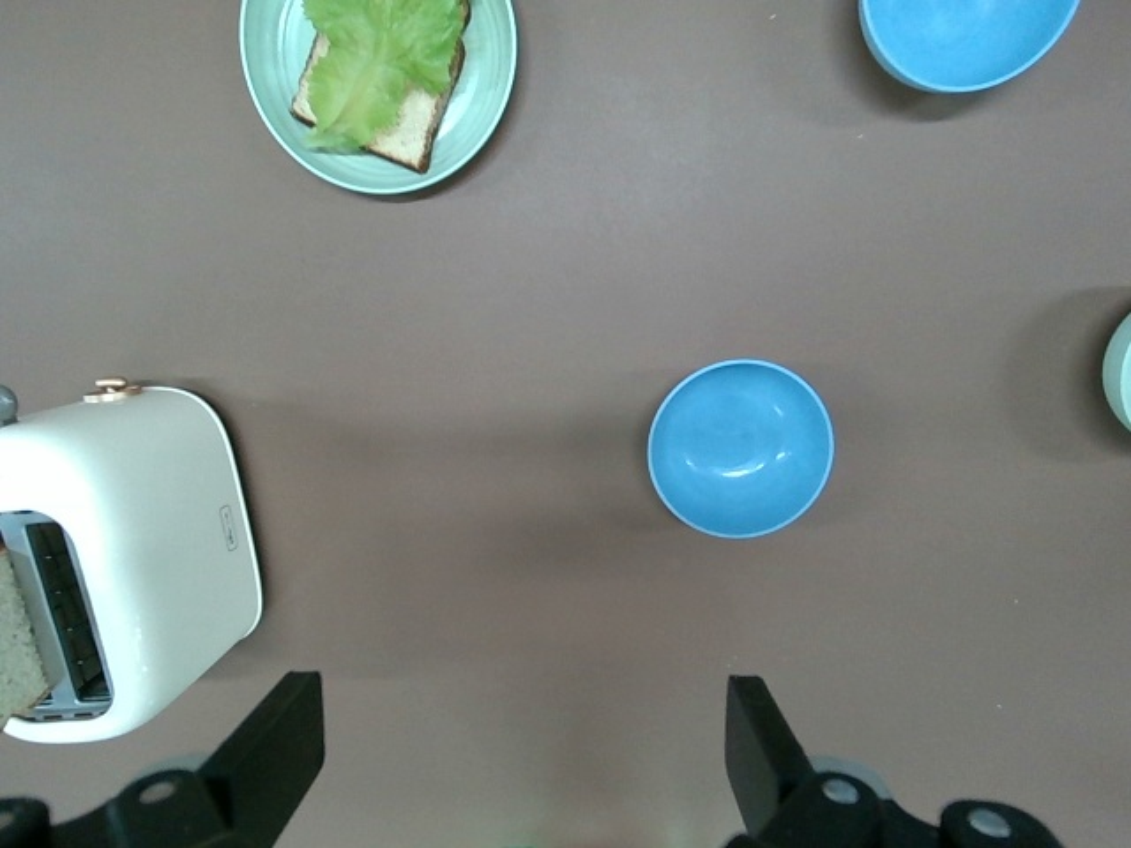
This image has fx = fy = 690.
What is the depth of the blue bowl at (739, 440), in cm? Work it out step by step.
Physical size ~ 13.3 cm
Opposite edges: (649, 449), (833, 449)
Apparent size = 833 - 649 = 184 px
Distance = focal length * physical size / apparent size = 690 * 13.3 / 184 = 49.9 cm
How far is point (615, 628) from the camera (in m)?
0.591
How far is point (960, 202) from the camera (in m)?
0.494
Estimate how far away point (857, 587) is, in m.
0.567
